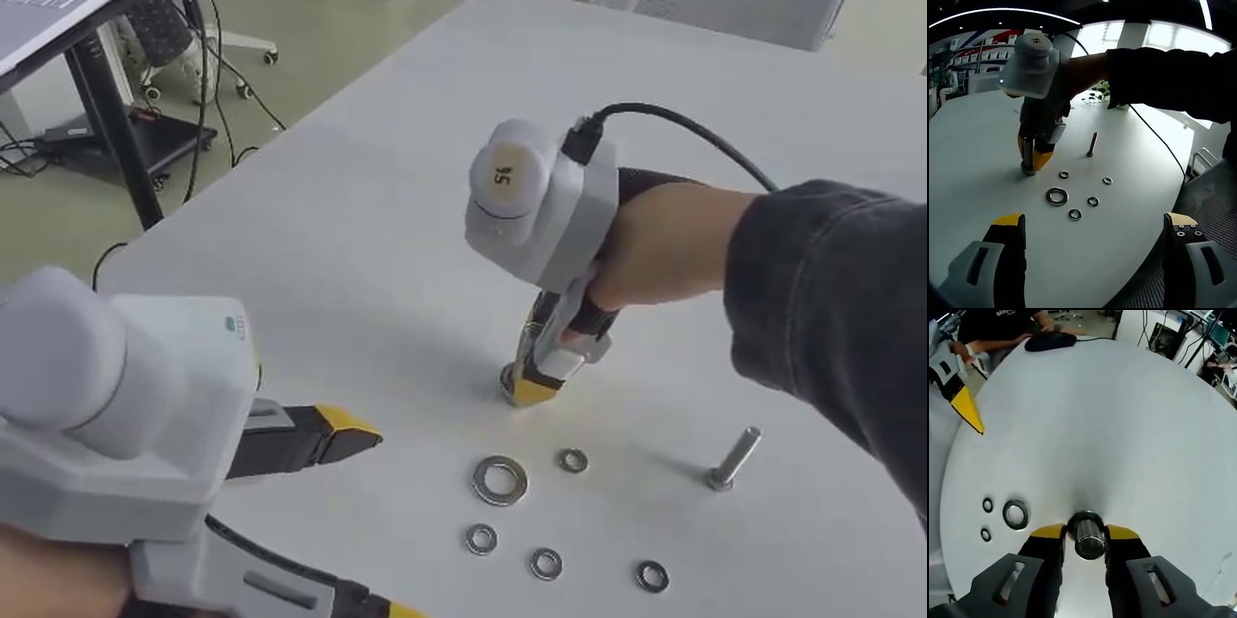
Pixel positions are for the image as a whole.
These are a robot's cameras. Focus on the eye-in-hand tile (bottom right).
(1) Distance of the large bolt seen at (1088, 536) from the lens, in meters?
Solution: roughly 0.07 m
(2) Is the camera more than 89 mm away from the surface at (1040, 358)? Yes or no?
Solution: yes
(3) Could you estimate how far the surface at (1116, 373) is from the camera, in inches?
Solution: roughly 7 in
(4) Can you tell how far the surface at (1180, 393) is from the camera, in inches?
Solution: roughly 7 in
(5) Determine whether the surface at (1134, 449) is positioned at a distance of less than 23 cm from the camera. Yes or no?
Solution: yes
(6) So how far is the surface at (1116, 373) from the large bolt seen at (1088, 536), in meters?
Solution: roughly 0.22 m
